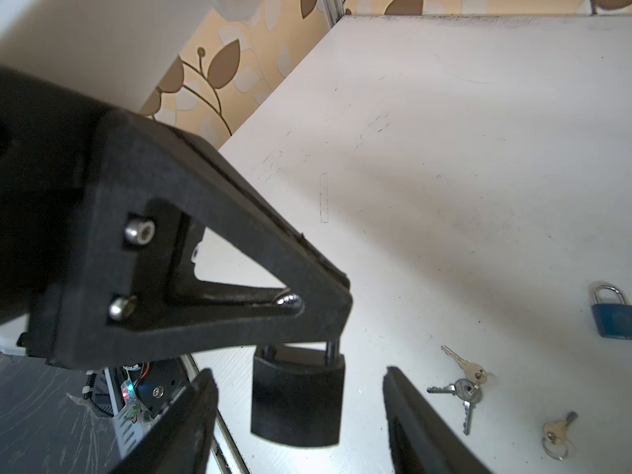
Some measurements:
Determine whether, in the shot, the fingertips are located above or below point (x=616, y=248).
In the shot, the fingertips are below point (x=616, y=248).
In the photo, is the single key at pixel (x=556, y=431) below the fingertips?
Yes.
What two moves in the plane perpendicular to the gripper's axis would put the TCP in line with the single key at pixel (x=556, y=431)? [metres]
It's 0.200 m to the right and 0.136 m down in the gripper's frame.
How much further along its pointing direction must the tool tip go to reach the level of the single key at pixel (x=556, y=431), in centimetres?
Around 5.4 cm forward.
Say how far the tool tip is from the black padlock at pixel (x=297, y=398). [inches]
Estimated at 0.3 in.
